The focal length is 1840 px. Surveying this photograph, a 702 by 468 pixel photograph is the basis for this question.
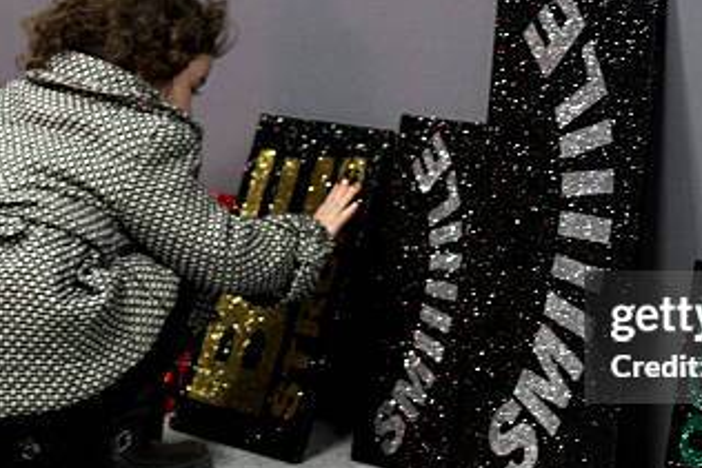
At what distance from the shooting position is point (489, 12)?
3030 millimetres

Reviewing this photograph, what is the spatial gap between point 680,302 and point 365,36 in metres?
0.79

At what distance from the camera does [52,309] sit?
2798 mm

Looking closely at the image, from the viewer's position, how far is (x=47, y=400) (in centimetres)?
284

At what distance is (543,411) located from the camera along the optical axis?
2.87 metres

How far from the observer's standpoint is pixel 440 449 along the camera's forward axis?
3036 mm

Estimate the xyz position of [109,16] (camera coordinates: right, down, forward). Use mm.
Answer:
(-379, -343, 2917)

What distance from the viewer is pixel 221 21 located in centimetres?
303

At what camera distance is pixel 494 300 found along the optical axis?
9.72 ft

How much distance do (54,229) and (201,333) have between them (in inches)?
22.4

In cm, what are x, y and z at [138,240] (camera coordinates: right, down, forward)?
(-33, 1, 290)

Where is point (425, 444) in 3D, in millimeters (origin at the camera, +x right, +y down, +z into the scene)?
(124, 350, 3057)

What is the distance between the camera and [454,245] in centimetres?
306

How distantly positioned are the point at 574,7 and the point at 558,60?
3.4 inches

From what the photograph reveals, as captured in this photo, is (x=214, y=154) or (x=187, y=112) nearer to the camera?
(x=187, y=112)

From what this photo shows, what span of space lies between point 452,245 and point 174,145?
1.65 feet

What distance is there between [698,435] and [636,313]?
0.23 m

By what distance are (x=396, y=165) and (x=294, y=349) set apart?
37 centimetres

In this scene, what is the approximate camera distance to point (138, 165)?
2845 mm

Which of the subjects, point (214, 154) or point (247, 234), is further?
point (214, 154)
